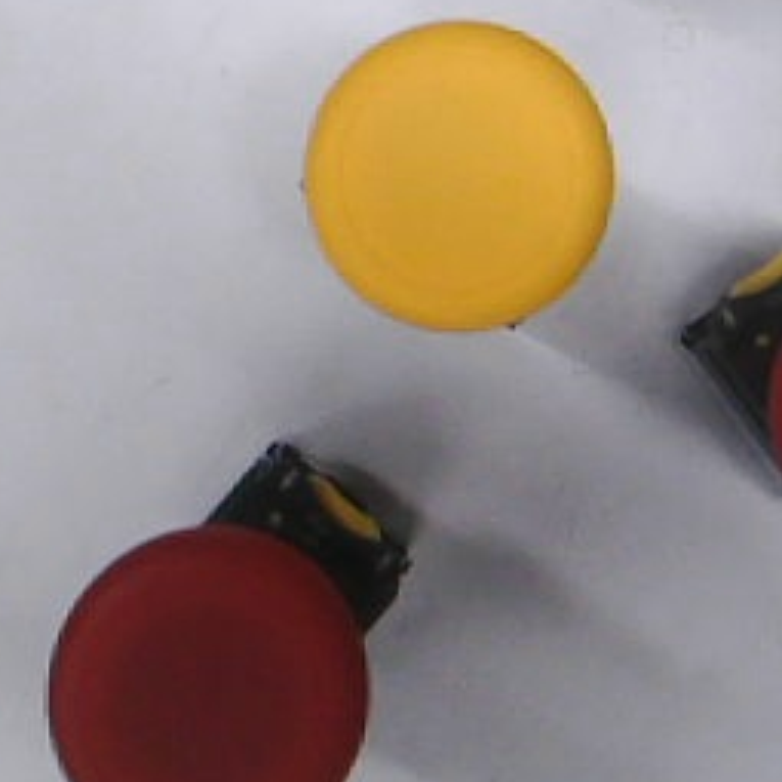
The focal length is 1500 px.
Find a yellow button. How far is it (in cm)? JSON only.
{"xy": [458, 161], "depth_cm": 18.5}
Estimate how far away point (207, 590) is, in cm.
18.2
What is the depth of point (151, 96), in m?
0.26
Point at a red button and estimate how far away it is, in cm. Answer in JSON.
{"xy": [207, 694], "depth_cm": 18.1}
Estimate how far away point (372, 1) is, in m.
0.26
